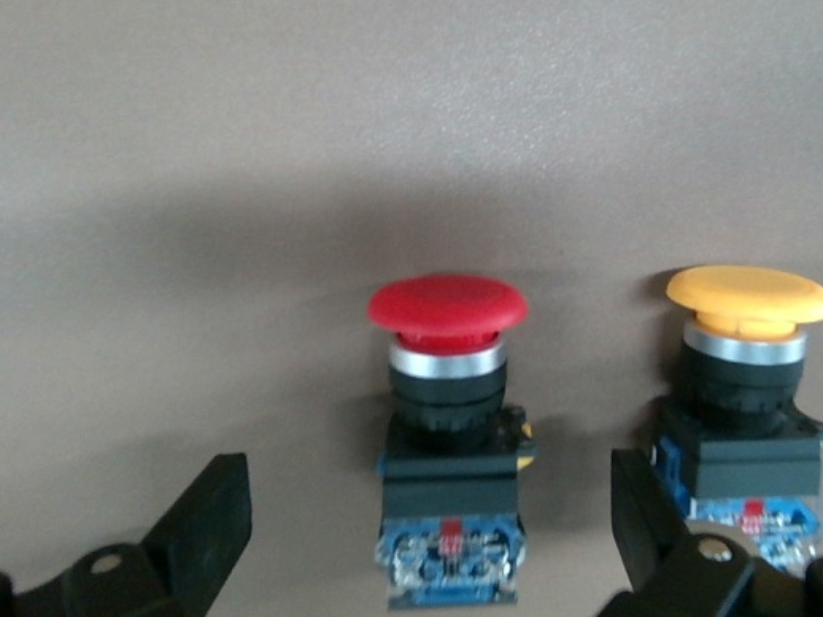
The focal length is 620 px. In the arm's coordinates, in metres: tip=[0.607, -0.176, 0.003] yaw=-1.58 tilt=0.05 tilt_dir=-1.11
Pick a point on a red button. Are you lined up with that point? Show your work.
Red button: at (440, 314)
Spot straight below the gripper: (430, 461)
Gap right in the image: about 0.004 m
Gap up in the image: about 0.044 m
Image right, in the arm's axes = (cos(yaw), sin(yaw)) = (cos(-1.58), sin(-1.58)) = (-0.009, -1.000)
Image up, in the arm's axes = (-sin(yaw), cos(yaw)) = (1.000, -0.009)
Move = gap right * image right + gap up * image up = 0.004 * (-0.009, -1.000) + 0.044 * (1.000, -0.009) = (0.044, -0.004) m
New position = tip + move = (0.607, -0.176) + (0.044, -0.004) = (0.651, -0.180) m
Distance to move = sqrt(0.044^2 + (-0.004)^2) = 0.044 m
Lined up (within 0.02 m)? 0.044 >= 0.02, so no
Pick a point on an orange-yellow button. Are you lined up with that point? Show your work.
Orange-yellow button: at (737, 299)
Spot straight below the gripper: (430, 461)
Gap right in the image: about 0.074 m
Gap up in the image: about 0.046 m
Image right, in the arm's axes = (cos(yaw), sin(yaw)) = (cos(-1.58), sin(-1.58)) = (-0.009, -1.000)
Image up, in the arm's axes = (-sin(yaw), cos(yaw)) = (1.000, -0.009)
Move = gap right * image right + gap up * image up = 0.074 * (-0.009, -1.000) + 0.046 * (1.000, -0.009) = (0.045, -0.074) m
New position = tip + move = (0.607, -0.176) + (0.045, -0.074) = (0.652, -0.250) m
Distance to move = sqrt(0.045^2 + (-0.074)^2) = 0.087 m
Lined up (within 0.02 m)? 0.087 >= 0.02, so no
